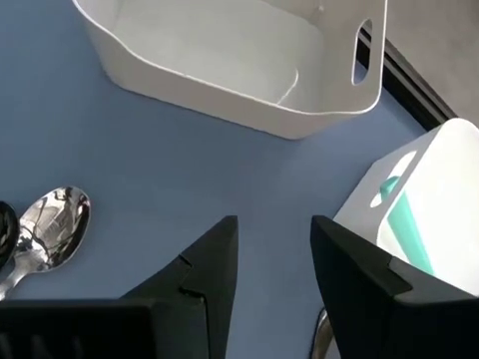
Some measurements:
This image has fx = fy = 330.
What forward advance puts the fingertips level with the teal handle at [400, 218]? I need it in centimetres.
About 12.2 centimetres.
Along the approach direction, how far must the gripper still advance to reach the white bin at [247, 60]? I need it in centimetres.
About 20.4 centimetres.
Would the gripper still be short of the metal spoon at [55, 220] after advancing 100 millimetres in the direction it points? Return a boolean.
False
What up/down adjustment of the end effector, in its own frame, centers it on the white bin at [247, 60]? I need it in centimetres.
Up by 5.3 centimetres.
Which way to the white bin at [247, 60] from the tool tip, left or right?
Left.
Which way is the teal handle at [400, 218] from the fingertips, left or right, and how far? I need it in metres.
Right by 0.100 metres.
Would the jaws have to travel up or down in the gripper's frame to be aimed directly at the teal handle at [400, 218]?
Down.
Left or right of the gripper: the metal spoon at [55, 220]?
Left.
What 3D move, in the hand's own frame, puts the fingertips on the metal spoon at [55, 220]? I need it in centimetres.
Left by 13.2 centimetres, then down by 3.8 centimetres, then forward by 7.9 centimetres.
